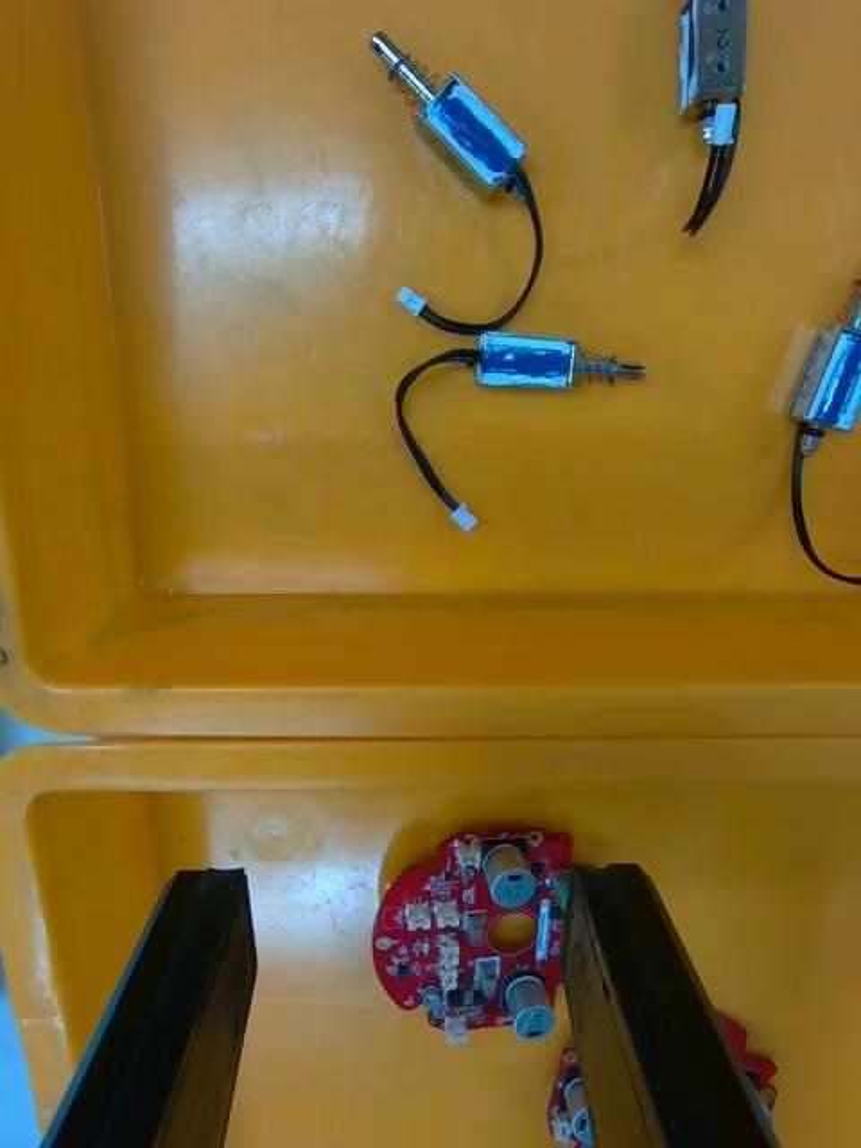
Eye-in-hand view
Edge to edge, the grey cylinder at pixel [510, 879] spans 15 mm.
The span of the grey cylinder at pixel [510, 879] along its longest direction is 21 mm.
